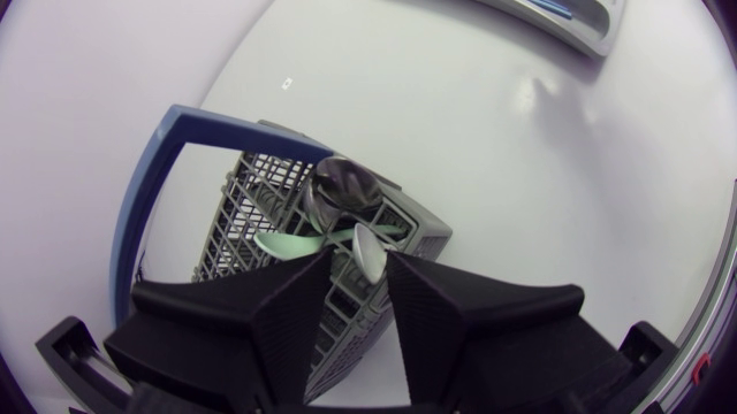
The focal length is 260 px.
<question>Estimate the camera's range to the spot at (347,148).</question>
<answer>28.6 centimetres.</answer>
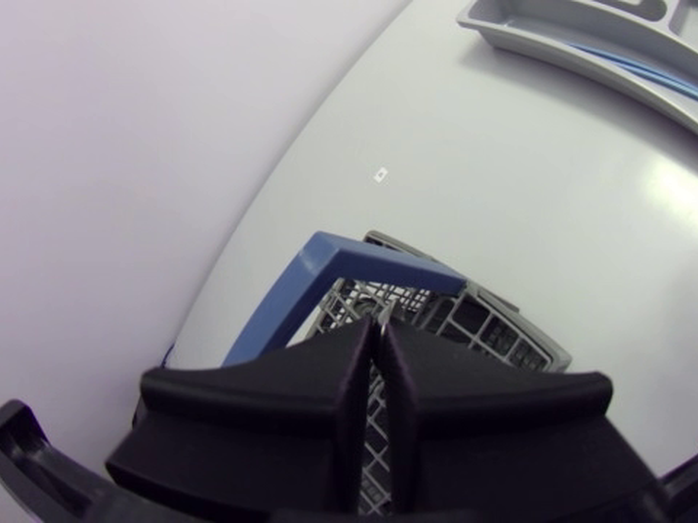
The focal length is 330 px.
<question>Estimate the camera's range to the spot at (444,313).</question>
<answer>16.6 centimetres.</answer>
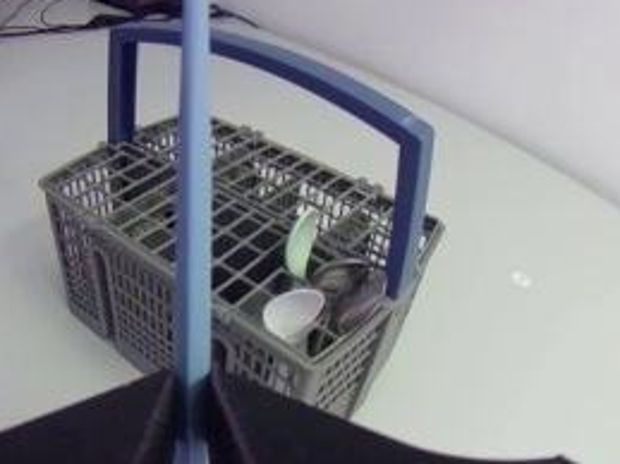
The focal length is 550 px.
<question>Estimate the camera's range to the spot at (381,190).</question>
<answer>35.2 centimetres.</answer>
